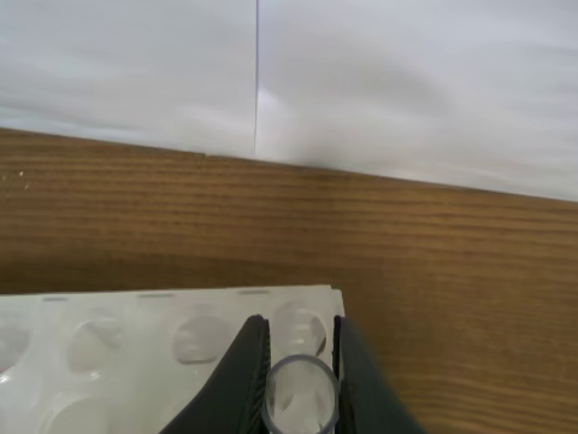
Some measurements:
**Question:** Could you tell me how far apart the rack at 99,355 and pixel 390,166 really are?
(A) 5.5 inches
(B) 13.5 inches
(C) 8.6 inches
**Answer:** C

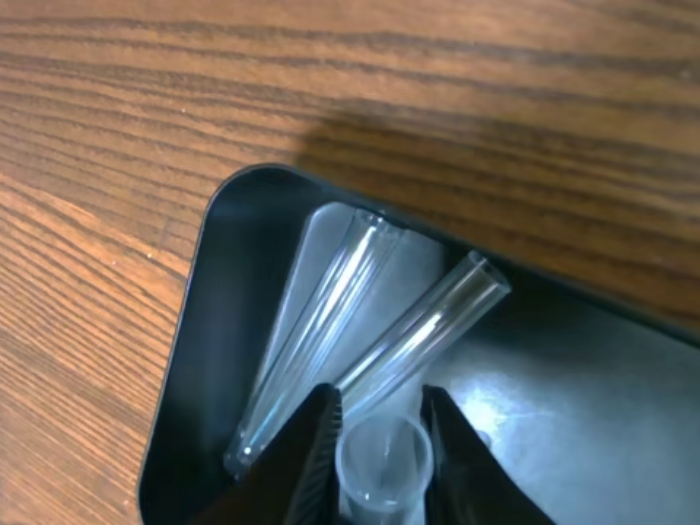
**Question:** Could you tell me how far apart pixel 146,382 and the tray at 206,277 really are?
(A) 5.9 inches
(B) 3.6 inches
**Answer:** B

